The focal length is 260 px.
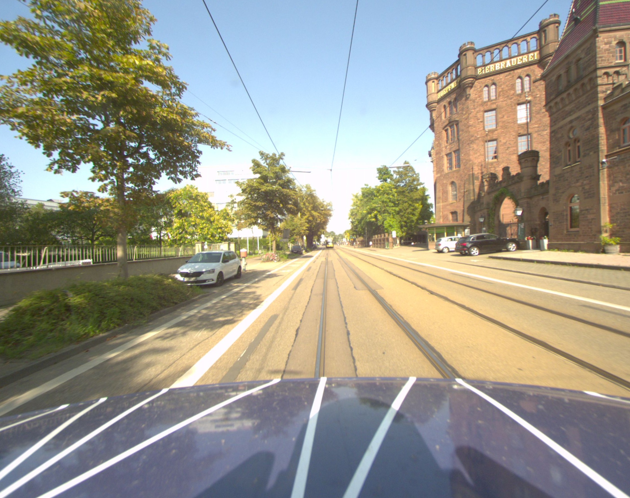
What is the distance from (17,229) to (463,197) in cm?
5113

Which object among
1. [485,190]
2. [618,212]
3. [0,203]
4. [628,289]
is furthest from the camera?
[0,203]

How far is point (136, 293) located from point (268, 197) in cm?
1882

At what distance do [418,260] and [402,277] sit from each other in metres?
9.71

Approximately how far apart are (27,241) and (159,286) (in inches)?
1211

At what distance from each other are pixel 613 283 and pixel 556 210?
35.2 feet

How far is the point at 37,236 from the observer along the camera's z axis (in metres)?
26.6

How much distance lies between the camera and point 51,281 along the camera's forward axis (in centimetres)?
898

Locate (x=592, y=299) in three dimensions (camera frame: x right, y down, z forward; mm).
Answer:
(7225, 1303, 6604)

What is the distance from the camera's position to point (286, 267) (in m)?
19.9

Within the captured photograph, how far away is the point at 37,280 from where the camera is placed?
8545 millimetres

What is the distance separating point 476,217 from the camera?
2919 centimetres

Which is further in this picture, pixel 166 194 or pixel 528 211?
pixel 166 194

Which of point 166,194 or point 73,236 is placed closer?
point 73,236

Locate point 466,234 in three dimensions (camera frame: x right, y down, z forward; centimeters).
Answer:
(1766, -166, 3007)

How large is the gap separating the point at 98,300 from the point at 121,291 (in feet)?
2.21

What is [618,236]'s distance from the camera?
42.4 ft

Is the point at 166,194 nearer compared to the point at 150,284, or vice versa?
the point at 150,284

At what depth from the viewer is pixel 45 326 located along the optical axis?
502 centimetres

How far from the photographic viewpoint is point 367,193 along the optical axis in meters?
64.1

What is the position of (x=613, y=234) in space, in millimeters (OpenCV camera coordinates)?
(15561, -778, 13146)

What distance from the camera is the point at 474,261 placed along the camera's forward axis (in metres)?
17.0

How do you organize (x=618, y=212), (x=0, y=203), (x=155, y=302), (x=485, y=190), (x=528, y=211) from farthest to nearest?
(x=0, y=203), (x=485, y=190), (x=528, y=211), (x=618, y=212), (x=155, y=302)
